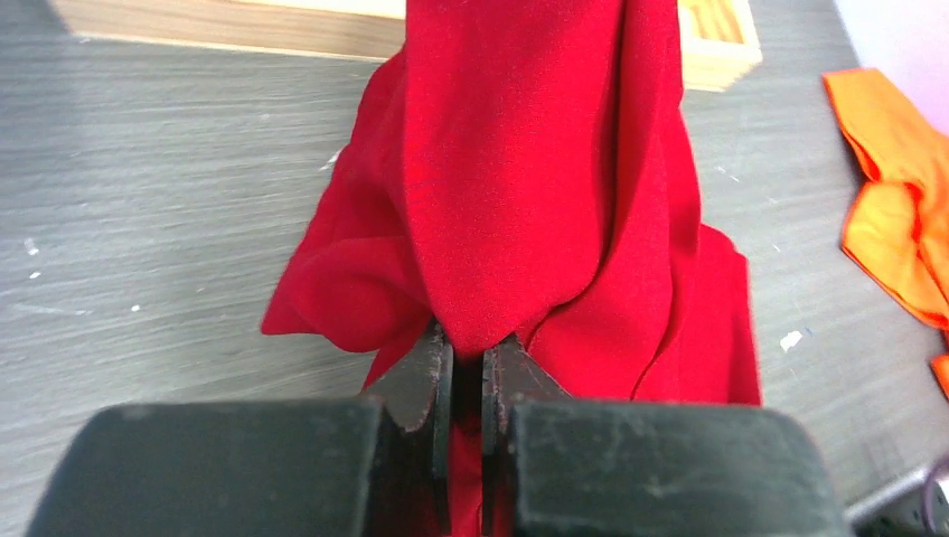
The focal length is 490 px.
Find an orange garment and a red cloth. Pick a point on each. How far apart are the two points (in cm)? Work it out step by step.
Orange garment: pixel (898, 223), depth ≈ 54.2 cm
Red cloth: pixel (505, 220), depth ≈ 12.1 cm
Gap across the image ≈ 47.5 cm
Depth gap = 54.2 − 12.1 = 42.1 cm
Distance = √(gap across the image² + depth gap²) = √(47.5² + 42.1²) = 63.5 cm
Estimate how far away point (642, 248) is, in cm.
14.3
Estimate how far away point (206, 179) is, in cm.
32.2
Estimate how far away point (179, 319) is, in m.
0.298
